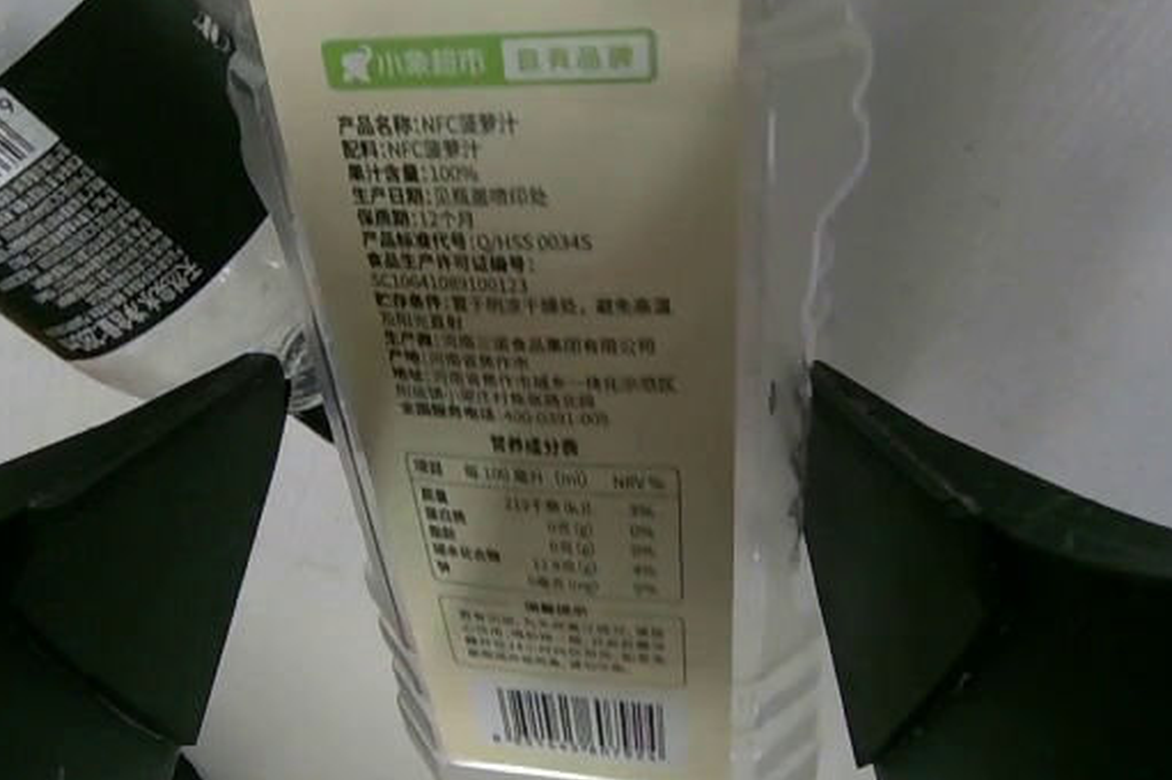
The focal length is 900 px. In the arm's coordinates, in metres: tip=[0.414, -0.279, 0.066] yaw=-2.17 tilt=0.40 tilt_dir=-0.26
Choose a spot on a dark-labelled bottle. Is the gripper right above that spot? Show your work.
Dark-labelled bottle: pixel (63, 189)
Going straight down, the gripper lands at: (528, 378)
Error right in the picture ≈ -0.066 m
Error up in the picture ≈ 0.036 m
Picture right, in the arm's axes = (cos(yaw), sin(yaw)) = (cos(-2.17), sin(-2.17)) = (-0.564, -0.826)
Picture up, in the arm's axes = (-sin(yaw), cos(yaw)) = (0.826, -0.564)
Move = error right × picture right + error up × picture up = -0.066 × (-0.564, -0.826) + 0.036 × (0.826, -0.564) = (0.067, 0.034) m
Goal = tip + move = (0.414, -0.279) + (0.067, 0.034) = (0.481, -0.245) m
Length of the move = √(0.067² + 0.034²) = 0.075 m
Lined up (within 0.02 m)? 0.075 ≥ 0.02, so no
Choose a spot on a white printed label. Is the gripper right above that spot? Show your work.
White printed label: pixel (535, 315)
Going straight down, the gripper lands at: (528, 378)
Error right in the picture ≈ 0.007 m
Error up in the picture ≈ 0.032 m
Picture right, in the arm's axes = (cos(yaw), sin(yaw)) = (cos(-2.17), sin(-2.17)) = (-0.564, -0.826)
Picture up, in the arm's axes = (-sin(yaw), cos(yaw)) = (0.826, -0.564)
Move = error right × picture right + error up × picture up = 0.007 × (-0.564, -0.826) + 0.032 × (0.826, -0.564) = (0.022, -0.024) m
Goal = tip + move = (0.414, -0.279) + (0.022, -0.024) = (0.436, -0.303) m
Length of the move = √(0.022² + (-0.024)²) = 0.033 m
Lined up (within 0.02 m)? 0.033 ≥ 0.02, so no
